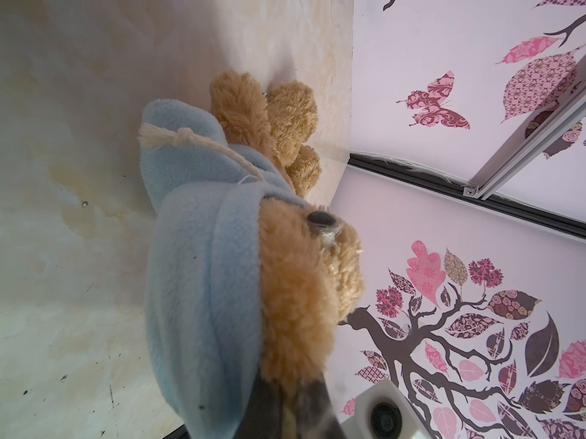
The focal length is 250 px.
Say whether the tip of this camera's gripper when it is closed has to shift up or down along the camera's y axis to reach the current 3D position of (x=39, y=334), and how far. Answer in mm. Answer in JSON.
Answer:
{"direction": "down", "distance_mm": 20}

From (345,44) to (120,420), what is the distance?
0.601 m

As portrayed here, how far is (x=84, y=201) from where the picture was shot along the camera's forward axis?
0.145 m

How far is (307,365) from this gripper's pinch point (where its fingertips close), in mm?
27

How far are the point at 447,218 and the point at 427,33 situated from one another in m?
0.532

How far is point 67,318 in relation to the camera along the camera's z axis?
16.2cm

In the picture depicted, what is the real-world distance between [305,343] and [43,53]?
0.536 feet

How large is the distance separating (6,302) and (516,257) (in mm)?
1020

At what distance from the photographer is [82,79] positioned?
12.3 cm

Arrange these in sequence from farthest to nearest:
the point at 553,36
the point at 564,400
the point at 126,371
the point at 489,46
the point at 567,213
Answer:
the point at 567,213 > the point at 564,400 > the point at 489,46 > the point at 553,36 > the point at 126,371

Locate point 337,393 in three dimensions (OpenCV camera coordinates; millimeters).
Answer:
(126, 468, 735)

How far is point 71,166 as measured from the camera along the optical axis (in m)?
0.133

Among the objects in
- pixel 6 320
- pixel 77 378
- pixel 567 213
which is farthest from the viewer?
pixel 567 213

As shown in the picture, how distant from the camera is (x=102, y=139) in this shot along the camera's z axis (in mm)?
142

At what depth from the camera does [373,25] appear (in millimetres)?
490

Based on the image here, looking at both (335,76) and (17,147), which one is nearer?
(17,147)

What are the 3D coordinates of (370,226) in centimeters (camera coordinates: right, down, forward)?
(26.3, 2.1, 85.3)

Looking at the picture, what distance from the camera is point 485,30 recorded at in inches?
17.19

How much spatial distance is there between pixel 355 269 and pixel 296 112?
0.702 feet

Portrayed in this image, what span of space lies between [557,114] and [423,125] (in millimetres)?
262

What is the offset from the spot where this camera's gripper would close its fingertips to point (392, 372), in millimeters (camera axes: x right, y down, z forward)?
(285, 359, 628)

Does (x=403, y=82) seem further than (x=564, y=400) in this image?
No

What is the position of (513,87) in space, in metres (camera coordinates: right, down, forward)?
(0.452, -0.253, 0.506)

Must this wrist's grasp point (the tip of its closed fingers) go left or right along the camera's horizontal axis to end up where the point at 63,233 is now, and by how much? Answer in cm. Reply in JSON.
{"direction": "left", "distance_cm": 13.2}

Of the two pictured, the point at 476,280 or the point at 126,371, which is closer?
the point at 126,371

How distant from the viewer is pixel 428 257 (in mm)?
792

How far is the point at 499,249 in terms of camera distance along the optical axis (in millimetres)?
760
